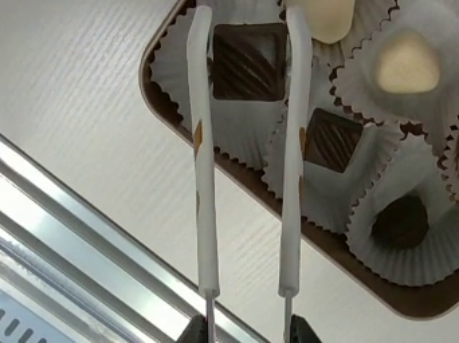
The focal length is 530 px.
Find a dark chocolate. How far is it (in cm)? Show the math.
Location: (251, 59)
Edge pixels: (248, 26), (248, 101)
Size in the image = 101 − 26 = 75 px
Actual size ≈ 2.5 cm
Depth = focal length × actual size ÷ size in the image = 530 × 2.5 ÷ 75 = 17.7 cm
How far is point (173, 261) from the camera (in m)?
0.324
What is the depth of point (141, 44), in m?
0.269
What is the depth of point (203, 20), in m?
0.163
